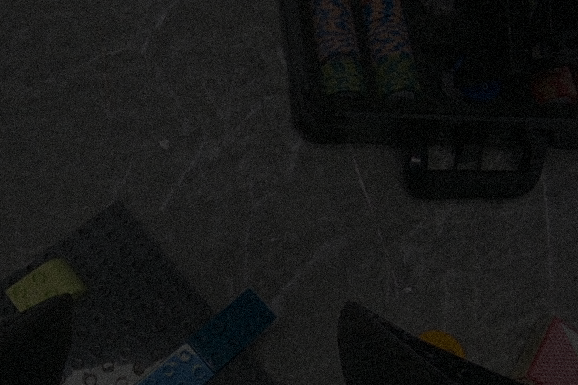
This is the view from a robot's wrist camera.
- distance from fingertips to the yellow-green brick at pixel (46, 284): 222 mm
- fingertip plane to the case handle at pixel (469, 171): 250 mm
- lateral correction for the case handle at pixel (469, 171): Right
